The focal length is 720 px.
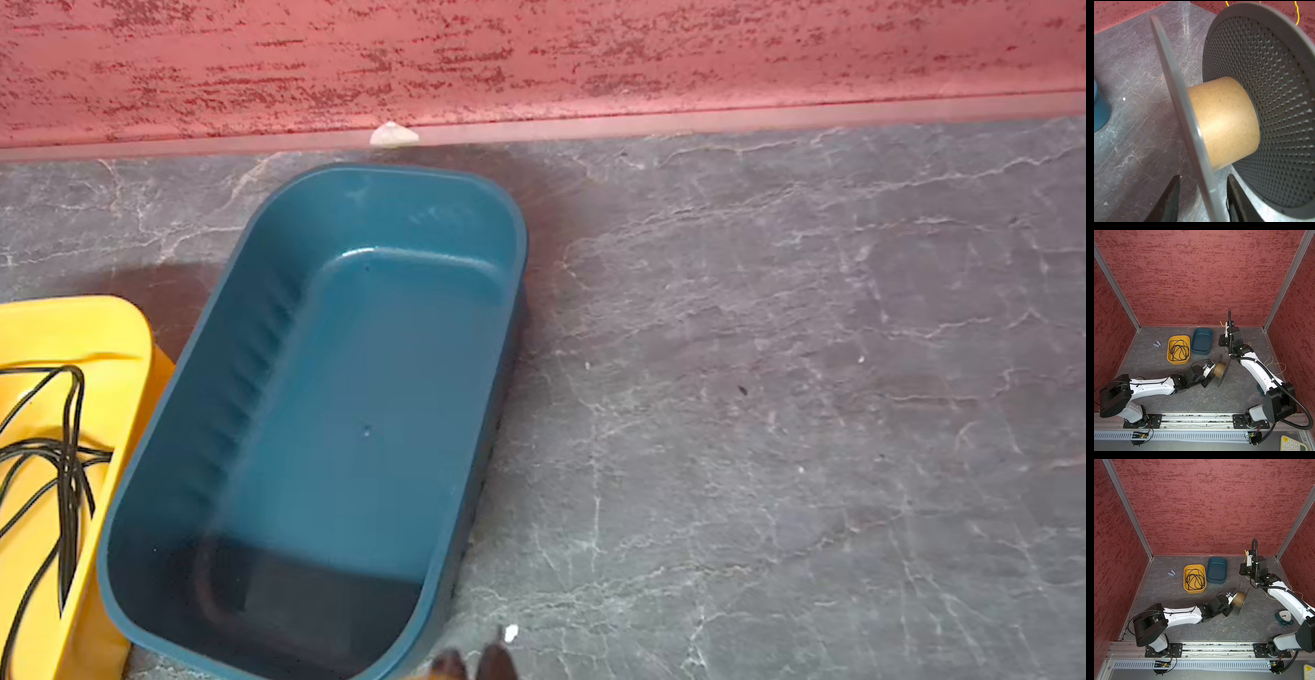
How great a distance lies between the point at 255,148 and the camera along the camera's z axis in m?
0.51

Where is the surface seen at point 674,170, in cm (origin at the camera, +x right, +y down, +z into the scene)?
(7.7, -9.7, 44.3)

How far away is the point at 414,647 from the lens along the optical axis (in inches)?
11.09

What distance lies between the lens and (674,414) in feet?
1.23

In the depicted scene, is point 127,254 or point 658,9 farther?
point 127,254

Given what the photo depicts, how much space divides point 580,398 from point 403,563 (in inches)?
4.65

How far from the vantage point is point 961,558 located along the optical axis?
1.086 ft

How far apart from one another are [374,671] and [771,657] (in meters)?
0.16

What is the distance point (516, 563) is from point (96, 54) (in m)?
0.45

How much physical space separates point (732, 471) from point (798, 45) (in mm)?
239

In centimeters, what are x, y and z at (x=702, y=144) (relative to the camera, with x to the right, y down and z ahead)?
(9.5, -11.3, 44.9)

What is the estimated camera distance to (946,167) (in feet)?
1.37

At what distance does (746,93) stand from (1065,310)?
0.20m

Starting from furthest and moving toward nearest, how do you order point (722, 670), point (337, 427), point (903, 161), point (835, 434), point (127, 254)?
point (127, 254), point (903, 161), point (337, 427), point (835, 434), point (722, 670)

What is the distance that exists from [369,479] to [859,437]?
239 mm

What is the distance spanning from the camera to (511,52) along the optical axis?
45.4 centimetres

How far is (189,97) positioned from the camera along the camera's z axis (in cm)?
51.6

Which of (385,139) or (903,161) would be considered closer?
(903,161)

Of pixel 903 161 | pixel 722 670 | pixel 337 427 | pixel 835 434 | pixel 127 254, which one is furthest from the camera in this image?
pixel 127 254

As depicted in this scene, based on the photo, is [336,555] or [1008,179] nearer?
[336,555]

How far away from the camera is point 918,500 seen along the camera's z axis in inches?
13.53

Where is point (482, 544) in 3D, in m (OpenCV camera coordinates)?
(-0.031, 0.092, 0.360)

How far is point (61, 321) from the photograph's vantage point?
1.318ft
